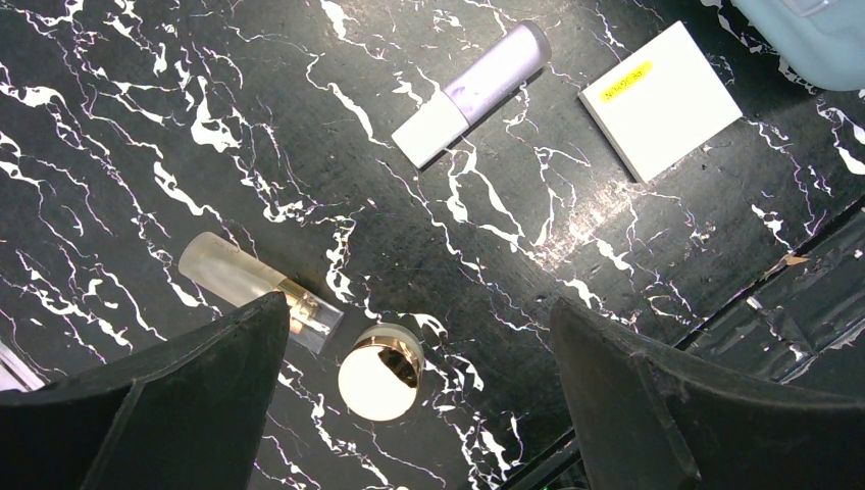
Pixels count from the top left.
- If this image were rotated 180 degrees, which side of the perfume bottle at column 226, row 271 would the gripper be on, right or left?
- left
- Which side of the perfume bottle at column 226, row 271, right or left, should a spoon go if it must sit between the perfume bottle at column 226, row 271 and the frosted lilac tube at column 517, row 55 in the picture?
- right
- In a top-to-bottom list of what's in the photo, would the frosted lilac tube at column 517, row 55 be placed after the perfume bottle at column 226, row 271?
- no
